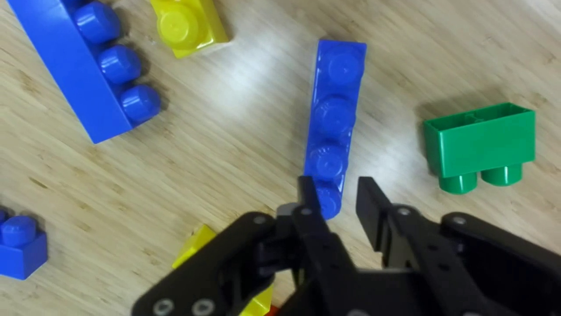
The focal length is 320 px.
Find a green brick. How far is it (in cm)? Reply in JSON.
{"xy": [480, 139], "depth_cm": 22.7}
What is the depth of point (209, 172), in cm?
29.0
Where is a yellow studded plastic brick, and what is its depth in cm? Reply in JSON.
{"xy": [189, 24], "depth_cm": 19.7}
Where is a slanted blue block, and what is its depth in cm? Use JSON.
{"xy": [342, 55], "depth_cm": 19.5}
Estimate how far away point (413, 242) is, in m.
0.10
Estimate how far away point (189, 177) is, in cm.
29.4
